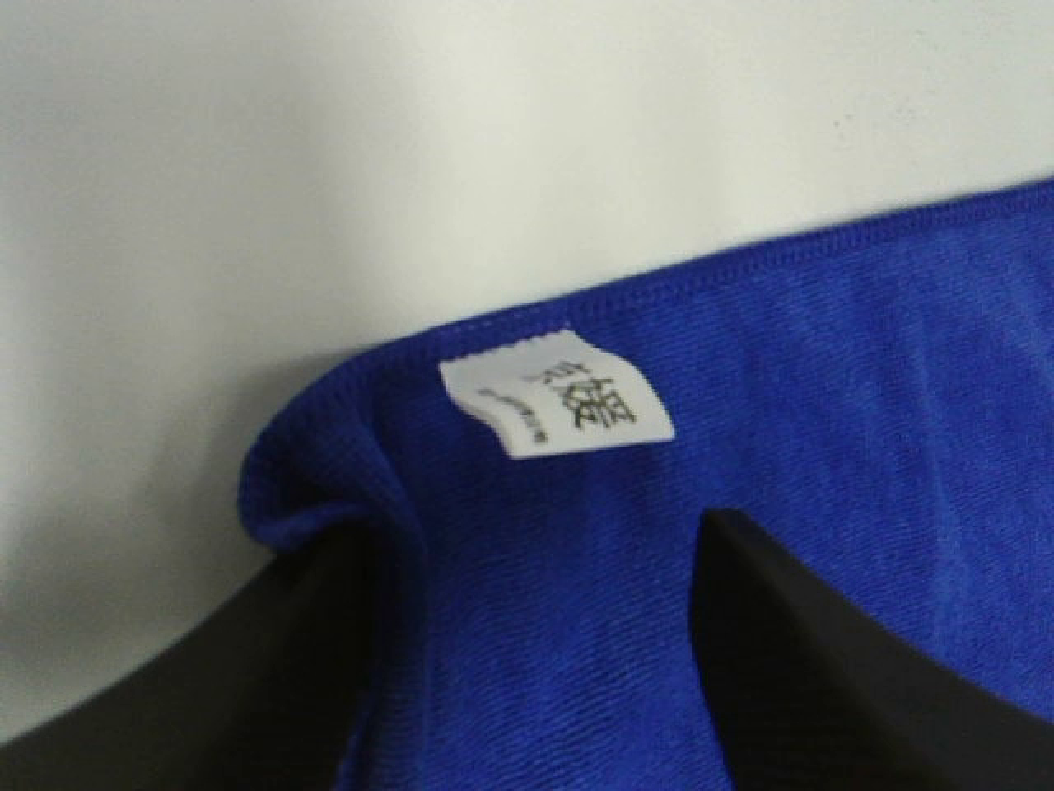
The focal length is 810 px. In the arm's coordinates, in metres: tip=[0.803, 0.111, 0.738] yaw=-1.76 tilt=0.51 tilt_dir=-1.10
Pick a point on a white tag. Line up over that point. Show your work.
White tag: pixel (555, 406)
Where the gripper would land: (488, 548)
Offset right in the image ≈ 0.000 m
Offset up in the image ≈ 0.026 m
Image right, in the arm's axes = (cos(yaw), sin(yaw)) = (cos(-1.76), sin(-1.76)) = (-0.188, -0.982)
Image up, in the arm's axes = (-sin(yaw), cos(yaw)) = (0.982, -0.188)
Move = offset right · image right + offset up · image up = 0.000 · (-0.188, -0.982) + 0.026 · (0.982, -0.188) = (0.026, -0.005) m
New position = tip + move = (0.803, 0.111) + (0.026, -0.005) = (0.829, 0.106) m
Distance to move = √(0.026² + (-0.005)²) = 0.026 m
Lined up to begin with (within 0.02 m)? 0.026 ≥ 0.02, so no
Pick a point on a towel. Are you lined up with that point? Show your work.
Towel: pixel (791, 396)
Where the gripper would land: (488, 548)
Offset right in the image ≈ 0.065 m
Offset up in the image ≈ 0.024 m
Image right, in the arm's axes = (cos(yaw), sin(yaw)) = (cos(-1.76), sin(-1.76)) = (-0.188, -0.982)
Image up, in the arm's axes = (-sin(yaw), cos(yaw)) = (0.982, -0.188)
Move = offset right · image right + offset up · image up = 0.065 · (-0.188, -0.982) + 0.024 · (0.982, -0.188) = (0.011, -0.068) m
New position = tip + move = (0.803, 0.111) + (0.011, -0.068) = (0.814, 0.043) m
Distance to move = √(0.011² + (-0.068)²) = 0.069 m
Lined up (within 0.02 m)? 0.069 ≥ 0.02, so no
